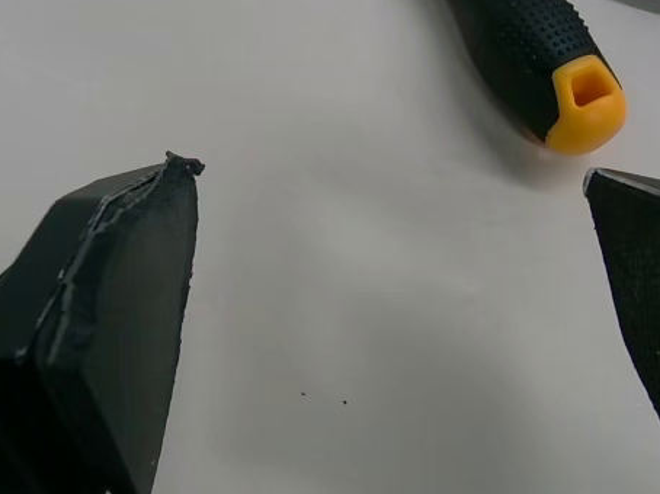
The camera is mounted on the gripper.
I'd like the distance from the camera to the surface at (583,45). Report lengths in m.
0.137 m
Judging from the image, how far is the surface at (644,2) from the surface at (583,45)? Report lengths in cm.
4.4 cm
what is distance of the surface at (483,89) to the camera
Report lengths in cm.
15.3 cm
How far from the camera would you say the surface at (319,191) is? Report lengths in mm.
144 mm
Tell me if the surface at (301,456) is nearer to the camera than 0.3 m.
yes
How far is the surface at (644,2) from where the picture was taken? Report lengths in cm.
16.0 cm
